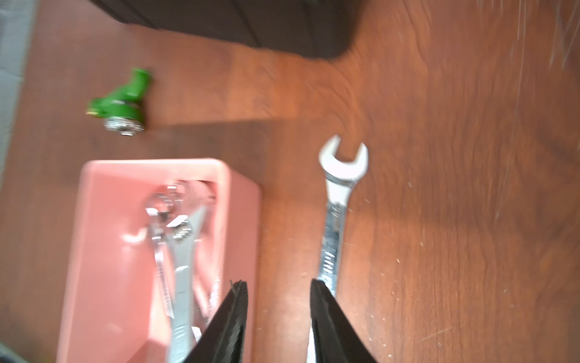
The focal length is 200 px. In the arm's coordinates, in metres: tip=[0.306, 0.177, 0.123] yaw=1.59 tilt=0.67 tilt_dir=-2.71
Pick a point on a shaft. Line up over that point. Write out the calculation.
Shaft: at (334, 225)
Going straight down, the gripper lands at: (317, 251)
Offset right in the image ≈ 0.016 m
Offset up in the image ≈ 0.025 m
Image right, in the arm's axes = (cos(yaw), sin(yaw)) = (cos(1.59), sin(1.59)) = (-0.019, 1.000)
Image up, in the arm's axes = (-sin(yaw), cos(yaw)) = (-1.000, -0.019)
Move = offset right × image right + offset up × image up = 0.016 × (-0.019, 1.000) + 0.025 × (-1.000, -0.019) = (-0.025, 0.016) m
Target = tip + move = (0.306, 0.177) + (-0.025, 0.016) = (0.281, 0.193) m
Distance to move = √((-0.025)² + 0.016²) = 0.030 m
Lined up to begin with (within 0.02 m)? 0.030 ≥ 0.02, so no
